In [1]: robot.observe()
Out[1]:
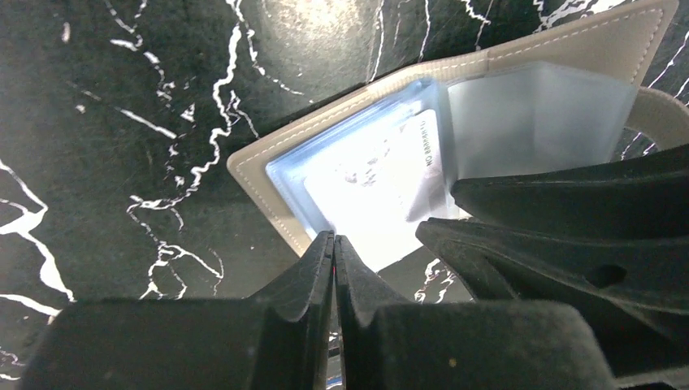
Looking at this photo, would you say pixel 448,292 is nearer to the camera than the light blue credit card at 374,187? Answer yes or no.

no

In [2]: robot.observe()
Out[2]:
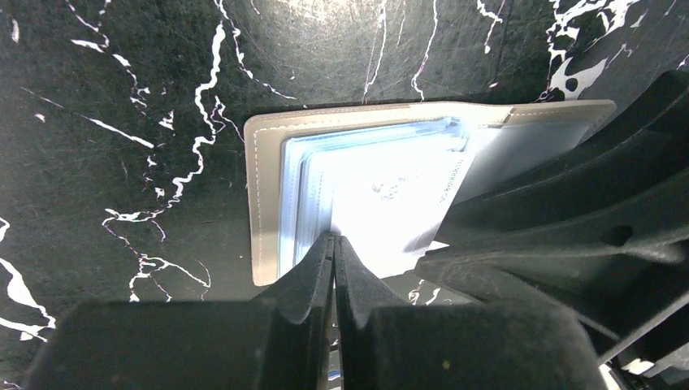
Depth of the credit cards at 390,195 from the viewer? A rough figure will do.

about 14 cm

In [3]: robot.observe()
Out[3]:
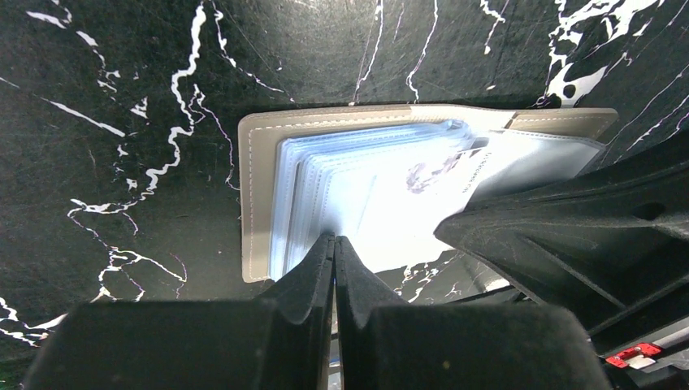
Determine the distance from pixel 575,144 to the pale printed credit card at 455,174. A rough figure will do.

about 8 cm

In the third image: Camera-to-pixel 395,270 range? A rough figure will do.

about 24 cm

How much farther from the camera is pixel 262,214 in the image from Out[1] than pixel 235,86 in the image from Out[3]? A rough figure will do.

6 cm

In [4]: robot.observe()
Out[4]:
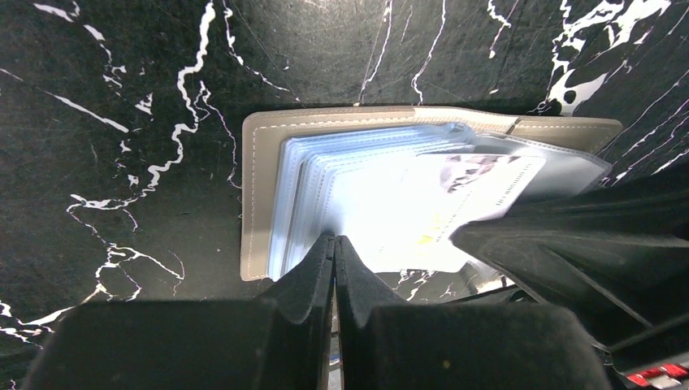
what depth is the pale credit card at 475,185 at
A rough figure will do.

about 14 cm

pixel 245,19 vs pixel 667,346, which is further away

pixel 667,346

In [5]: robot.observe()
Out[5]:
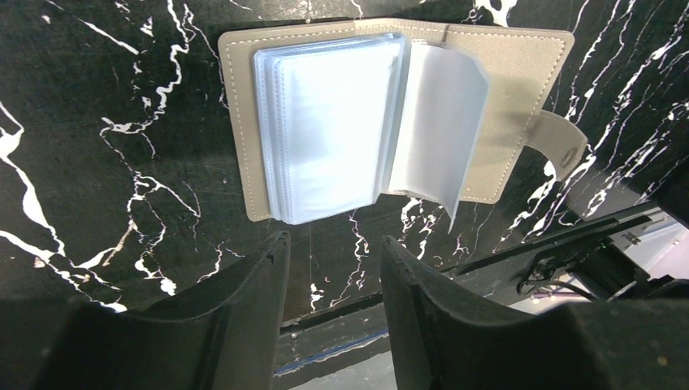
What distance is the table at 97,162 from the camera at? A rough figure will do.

about 15 cm

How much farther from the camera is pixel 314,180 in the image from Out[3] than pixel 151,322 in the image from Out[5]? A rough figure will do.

8 cm

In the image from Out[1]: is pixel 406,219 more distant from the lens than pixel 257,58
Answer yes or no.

yes

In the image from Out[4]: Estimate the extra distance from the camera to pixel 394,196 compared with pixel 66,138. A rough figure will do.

about 5 cm

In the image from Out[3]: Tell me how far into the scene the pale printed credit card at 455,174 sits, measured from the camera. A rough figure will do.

about 15 cm

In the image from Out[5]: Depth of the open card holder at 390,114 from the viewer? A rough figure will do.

about 17 cm

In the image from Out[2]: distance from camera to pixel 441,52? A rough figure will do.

about 11 cm

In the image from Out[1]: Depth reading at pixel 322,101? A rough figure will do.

about 13 cm

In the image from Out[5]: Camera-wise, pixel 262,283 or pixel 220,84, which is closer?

pixel 262,283

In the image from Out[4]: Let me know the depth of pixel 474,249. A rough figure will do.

about 17 cm

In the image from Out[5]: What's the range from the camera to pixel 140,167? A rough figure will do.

about 16 cm

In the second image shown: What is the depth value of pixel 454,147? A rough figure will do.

about 13 cm

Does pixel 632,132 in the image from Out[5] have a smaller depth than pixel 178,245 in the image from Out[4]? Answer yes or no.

no

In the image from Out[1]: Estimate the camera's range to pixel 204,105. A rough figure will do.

about 11 cm

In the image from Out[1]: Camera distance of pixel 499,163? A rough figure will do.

about 17 cm

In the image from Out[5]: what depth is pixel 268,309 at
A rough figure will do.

about 11 cm

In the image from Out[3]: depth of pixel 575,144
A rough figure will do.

about 17 cm

